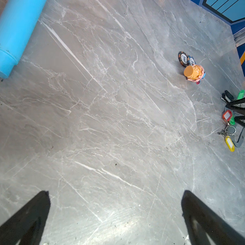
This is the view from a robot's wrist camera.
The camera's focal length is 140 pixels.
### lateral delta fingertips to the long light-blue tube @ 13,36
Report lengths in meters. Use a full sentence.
The horizontal offset in the image from the tool tip to the long light-blue tube @ 13,36 is 0.113 m to the left.

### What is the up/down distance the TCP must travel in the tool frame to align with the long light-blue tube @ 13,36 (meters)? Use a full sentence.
To line the gripper up with the long light-blue tube @ 13,36 in its own frame, it must move 0.097 m up.

